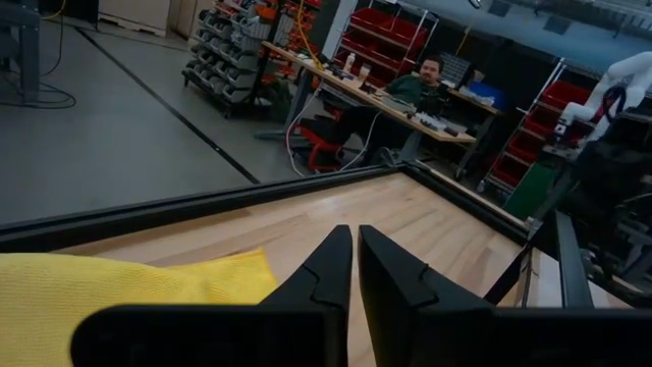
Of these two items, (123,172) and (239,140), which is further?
(239,140)

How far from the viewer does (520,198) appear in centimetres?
361.4

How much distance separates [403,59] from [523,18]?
1.649 m

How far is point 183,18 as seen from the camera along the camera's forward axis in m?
5.465

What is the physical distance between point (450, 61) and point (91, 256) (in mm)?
5323

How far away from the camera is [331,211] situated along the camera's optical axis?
0.484 meters

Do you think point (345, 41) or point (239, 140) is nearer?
point (239, 140)

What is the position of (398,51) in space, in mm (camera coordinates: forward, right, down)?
(5292, 1133, -2181)

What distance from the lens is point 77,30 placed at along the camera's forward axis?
4.100 metres

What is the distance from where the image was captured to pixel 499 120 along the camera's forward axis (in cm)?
465.9

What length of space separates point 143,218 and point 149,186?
6.090 ft

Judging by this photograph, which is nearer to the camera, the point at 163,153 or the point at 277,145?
the point at 163,153

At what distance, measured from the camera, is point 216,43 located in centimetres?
356.4

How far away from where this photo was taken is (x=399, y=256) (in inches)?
3.18

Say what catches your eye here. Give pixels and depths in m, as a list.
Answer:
- table (397, 201): 0.605 m

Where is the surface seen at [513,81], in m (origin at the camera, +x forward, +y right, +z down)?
(4.524, 2.566, -1.465)

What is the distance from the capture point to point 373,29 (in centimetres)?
539.5

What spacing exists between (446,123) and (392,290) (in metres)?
2.704
